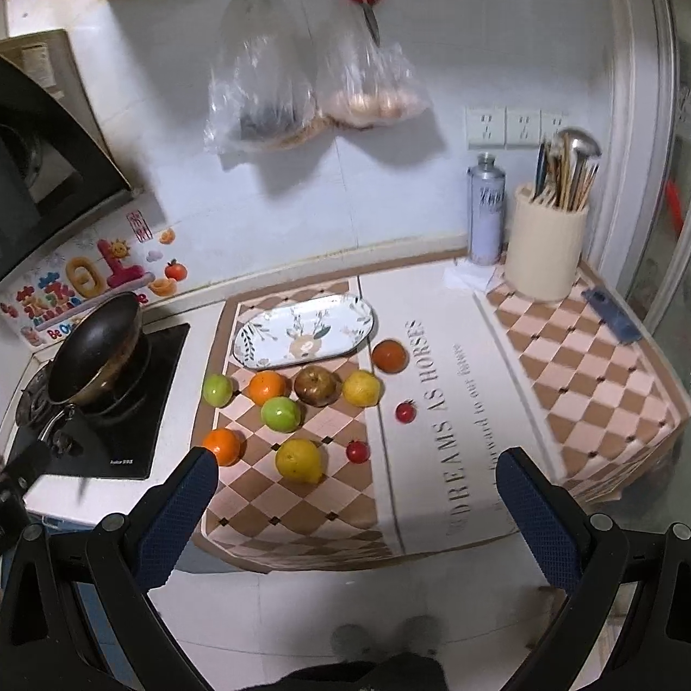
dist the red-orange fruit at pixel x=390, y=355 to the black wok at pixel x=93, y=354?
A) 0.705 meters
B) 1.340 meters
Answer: A
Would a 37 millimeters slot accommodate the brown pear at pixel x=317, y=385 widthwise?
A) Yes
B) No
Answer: B
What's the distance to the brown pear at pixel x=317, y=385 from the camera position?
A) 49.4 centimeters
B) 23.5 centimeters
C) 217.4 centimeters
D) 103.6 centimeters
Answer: A
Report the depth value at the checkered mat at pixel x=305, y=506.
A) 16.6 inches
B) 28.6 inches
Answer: A
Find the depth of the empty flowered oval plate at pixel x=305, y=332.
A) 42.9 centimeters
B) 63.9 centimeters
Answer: B
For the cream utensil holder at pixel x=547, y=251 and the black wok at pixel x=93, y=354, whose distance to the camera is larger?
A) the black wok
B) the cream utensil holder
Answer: A
